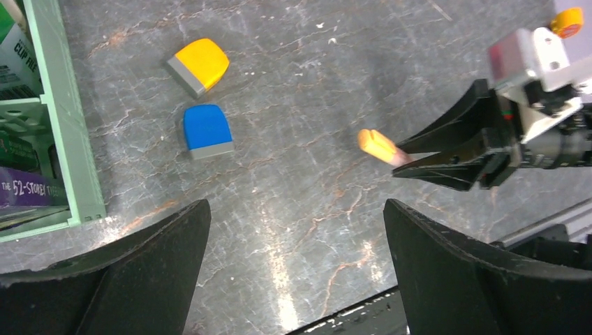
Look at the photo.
**Splitting the image down the middle, would the left piece hold less or more of the green tray at (40, 122) than the right piece?**
More.

**Is pulling the blue block at (208, 136) to the left in the photo a way to move it away from the yellow block at (568, 22)?**
Yes.

**If the arms must not cross, with one working from the image's left and the other from its right, which object goes to the right arm, the blue block at (208, 136) or the yellow block at (568, 22)?**
The yellow block.

**Pulled directly away from the camera, would the yellow block at (568, 22) lead the way ahead of the blue block at (208, 136)?**
Yes.

